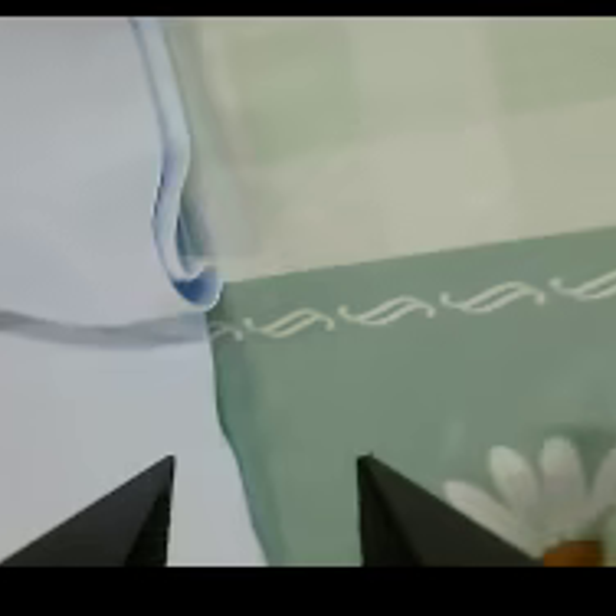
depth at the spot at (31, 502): 34.2 cm
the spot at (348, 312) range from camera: 28.7 cm
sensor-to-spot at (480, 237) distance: 27.0 cm
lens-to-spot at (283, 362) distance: 29.7 cm
